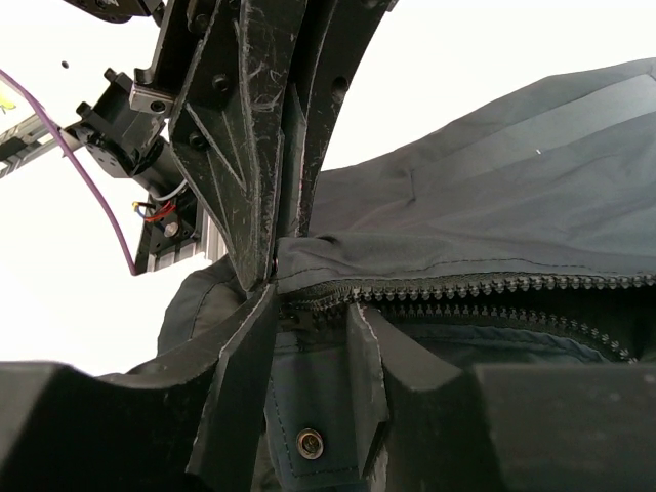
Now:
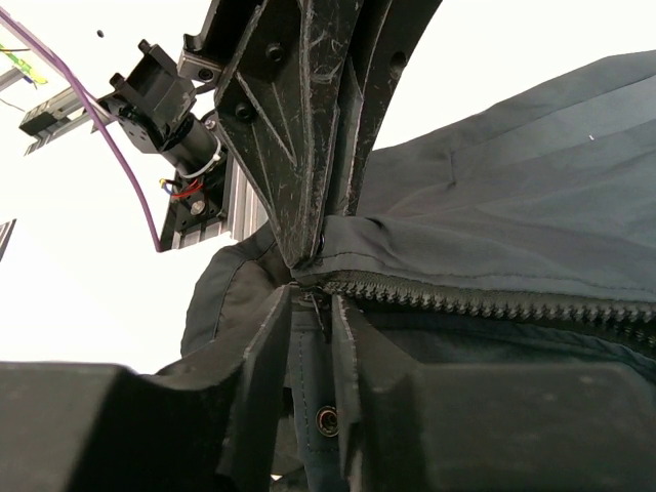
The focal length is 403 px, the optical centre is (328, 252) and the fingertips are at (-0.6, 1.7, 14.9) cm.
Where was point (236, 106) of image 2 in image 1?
[189, 135]
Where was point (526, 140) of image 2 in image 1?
[480, 156]
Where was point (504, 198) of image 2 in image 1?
[460, 212]
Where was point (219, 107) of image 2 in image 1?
[173, 136]
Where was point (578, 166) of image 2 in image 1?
[526, 178]
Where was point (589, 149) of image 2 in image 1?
[536, 162]
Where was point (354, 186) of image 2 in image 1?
[303, 207]
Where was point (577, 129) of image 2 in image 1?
[525, 144]
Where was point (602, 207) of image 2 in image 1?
[546, 216]
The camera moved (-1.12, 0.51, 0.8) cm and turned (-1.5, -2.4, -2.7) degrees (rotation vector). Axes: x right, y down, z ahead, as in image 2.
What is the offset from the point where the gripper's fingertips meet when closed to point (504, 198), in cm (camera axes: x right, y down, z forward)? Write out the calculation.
Match in image 1: (460, 212)
Lens distortion: small
With the camera's turn undone = (460, 212) rotated by (1.5, 2.4, 2.7) degrees = (481, 207)
Shift in x = 481 − 504 = -23 px
Pixels from centre = 481 − 328 = 153 px
Depth = (focal length × move right − pixels from centre × move ahead) ÷ shift = (403 × (-1.12) − 153 × 0.8) ÷ (-23) = (-451.36 − 122.4) ÷ (-23) = -573.76 ÷ (-23) = 24.9 cm
Right of the camera = (x − centre x) × depth ÷ focal length = (504 − 328) × 24.9 ÷ 403 = 10.9 cm
Down from the camera = (y − centre y) × depth ÷ focal length = (198 − 252) × 24.9 ÷ 403 = -3.3 cm
From the fingertips = (right, down, depth) − fingertips = (10.9, -3.3, 24.9) − (-0.6, 1.7, 14.9) = (11.5, -5.0, 10.0) cm
Would closing now pinch that exact spot? no
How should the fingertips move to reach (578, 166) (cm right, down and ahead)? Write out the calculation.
Match in image 1: (526, 178)
Lens distortion: small
With the camera's turn undone = (526, 178) rotated by (1.5, 2.4, 2.7) degrees = (552, 175)
Shift in x = 552 − 578 = -26 px
Pixels from centre = 552 − 328 = 224 px
Depth = (focal length × move right − pixels from centre × move ahead) ÷ shift = (403 × (-1.12) − 224 × 0.8) ÷ (-26) = (-451.36 − 179.2) ÷ (-26) = -630.56 ÷ (-26) = 24.3 cm
Right of the camera ≈ 15.3 cm
Down from the camera ≈ -5.2 cm
From the fingertips = (right, down, depth) − fingertips = (15.3, -5.2, 24.3) − (-0.6, 1.7, 14.9) = (15.9, -6.9, 9.4) cm
Would closing now pinch that exact spot? no
